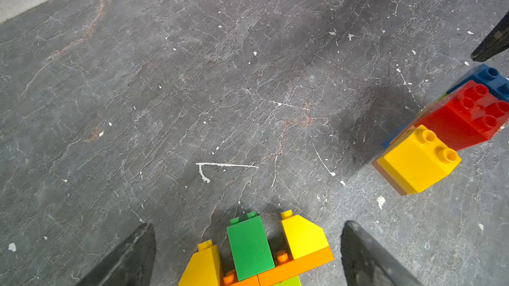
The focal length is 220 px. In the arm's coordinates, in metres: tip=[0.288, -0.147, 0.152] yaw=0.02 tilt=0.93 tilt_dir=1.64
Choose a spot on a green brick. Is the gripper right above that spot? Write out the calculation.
Green brick: at (246, 233)
Going straight down, the gripper lands at: (253, 234)
Error right in the image ≈ -0.007 m
Error up in the image ≈ 0.001 m
Image right, in the arm's axes = (cos(yaw), sin(yaw)) = (cos(0.02), sin(0.02)) = (1.000, 0.020)
Image up, in the arm's axes = (-sin(yaw), cos(yaw)) = (-0.020, 1.000)
Move = error right × image right + error up × image up = -0.007 × (1.000, 0.020) + 0.001 × (-0.020, 1.000) = (-0.007, 0.001) m
Goal = tip + move = (0.288, -0.147) + (-0.007, 0.001) = (0.281, -0.146) m
Distance to move = √((-0.007)² + 0.001²) = 0.007 m
Lined up (within 0.02 m)? 0.007 < 0.02, so yes
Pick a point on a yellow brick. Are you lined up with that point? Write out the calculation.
Yellow brick: at (199, 281)
Going straight down, the gripper lands at: (253, 234)
Error right in the image ≈ -0.044 m
Error up in the image ≈ -0.031 m
Image right, in the arm's axes = (cos(yaw), sin(yaw)) = (cos(0.02), sin(0.02)) = (1.000, 0.020)
Image up, in the arm's axes = (-sin(yaw), cos(yaw)) = (-0.020, 1.000)
Move = error right × image right + error up × image up = -0.044 × (1.000, 0.020) + (-0.031) × (-0.020, 1.000) = (-0.043, -0.032) m
Goal = tip + move = (0.288, -0.147) + (-0.043, -0.032) = (0.245, -0.179) m
Distance to move = √((-0.043)² + (-0.032)²) = 0.054 m
Lined up (within 0.02 m)? 0.054 ≥ 0.02, so no
